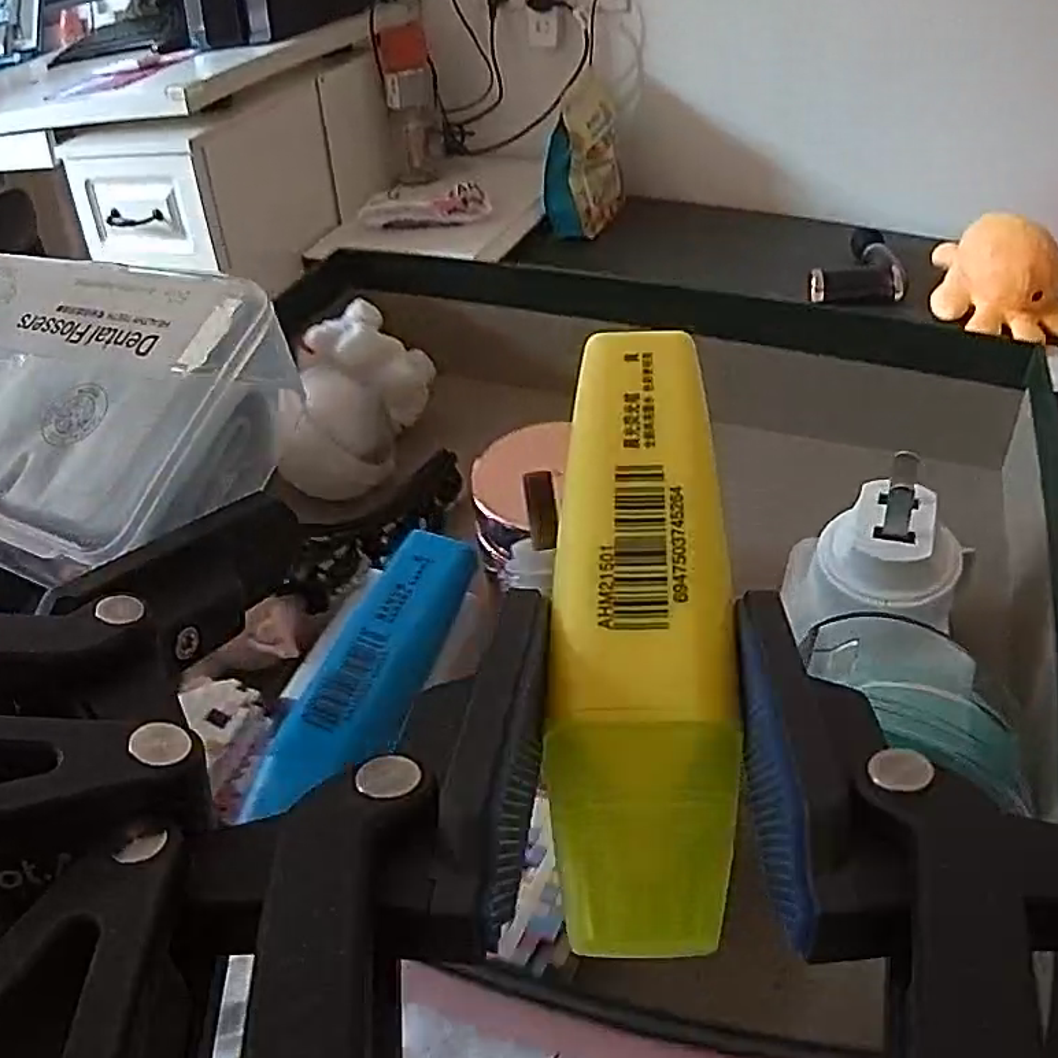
Would you mind estimating how wide the yellow highlighter is?
[a] 9.4 centimeters [b] 6.0 centimeters [c] 3.8 centimeters [d] 2.4 centimeters
[d]
Let me check the distance from the orange plush octopus at (1005,269) to the yellow highlighter at (639,690).
[a] 159.4 centimeters [b] 94.9 centimeters [c] 267.5 centimeters
[b]
What depth does the camera see the yellow highlighter at?
[a] 5.0 centimeters [b] 10.0 centimeters
[b]
